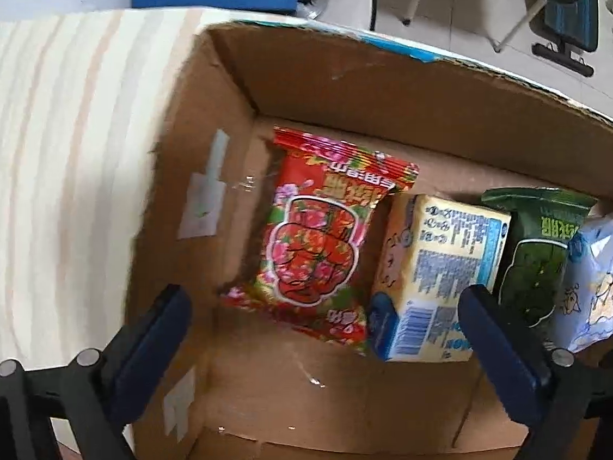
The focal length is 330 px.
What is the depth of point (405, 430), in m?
0.204
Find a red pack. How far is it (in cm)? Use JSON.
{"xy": [331, 186], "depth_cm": 17.7}
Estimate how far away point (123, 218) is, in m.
0.213
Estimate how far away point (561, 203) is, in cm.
16.5
